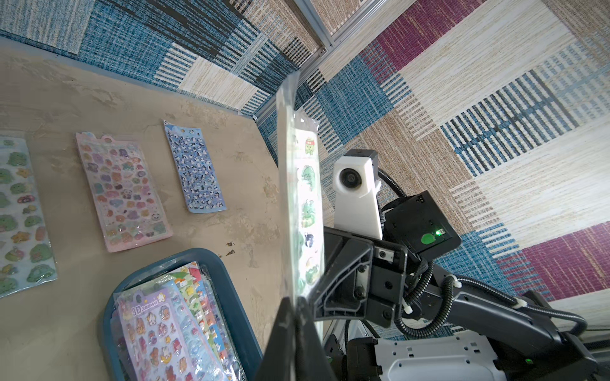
200 mm of clearance, enough for the blue penguin sheet seen at (204, 199)? Return a boolean.
Answer:
true
Length of the blue penguin sheet seen at (204, 199) in mm?
Answer:
around 211 mm
